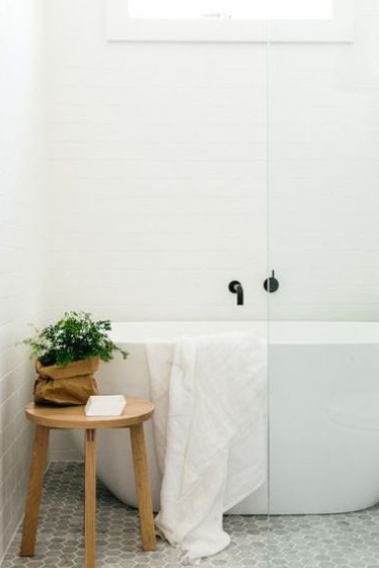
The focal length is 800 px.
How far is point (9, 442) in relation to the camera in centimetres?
275

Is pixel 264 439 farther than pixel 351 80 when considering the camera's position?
Yes

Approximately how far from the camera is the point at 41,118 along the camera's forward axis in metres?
3.62

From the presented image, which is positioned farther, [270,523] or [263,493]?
[263,493]

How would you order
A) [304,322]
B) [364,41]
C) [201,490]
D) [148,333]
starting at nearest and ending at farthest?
[364,41] < [304,322] < [201,490] < [148,333]

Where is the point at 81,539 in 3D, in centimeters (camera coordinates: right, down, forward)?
(-37, 87, 273)

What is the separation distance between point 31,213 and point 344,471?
1.88 meters

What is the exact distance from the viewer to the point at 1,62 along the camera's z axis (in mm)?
2629

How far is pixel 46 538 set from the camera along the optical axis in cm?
274

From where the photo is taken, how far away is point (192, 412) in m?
2.84

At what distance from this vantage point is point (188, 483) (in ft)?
9.14

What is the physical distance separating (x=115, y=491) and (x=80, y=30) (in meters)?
2.14

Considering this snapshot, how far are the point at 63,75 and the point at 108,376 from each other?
1588 mm

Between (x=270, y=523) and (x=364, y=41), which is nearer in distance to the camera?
(x=364, y=41)

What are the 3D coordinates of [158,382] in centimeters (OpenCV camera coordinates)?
(-11, 36, 291)

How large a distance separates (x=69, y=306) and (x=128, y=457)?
1.06 meters

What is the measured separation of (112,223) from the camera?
3.83 meters

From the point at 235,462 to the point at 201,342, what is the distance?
0.45 m

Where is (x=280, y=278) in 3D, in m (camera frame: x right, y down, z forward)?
(0.23, -0.01, 2.00)

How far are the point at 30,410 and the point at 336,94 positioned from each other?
1516 mm

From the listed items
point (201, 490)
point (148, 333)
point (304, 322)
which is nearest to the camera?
point (304, 322)

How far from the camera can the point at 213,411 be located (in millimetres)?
2838

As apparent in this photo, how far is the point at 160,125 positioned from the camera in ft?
12.6
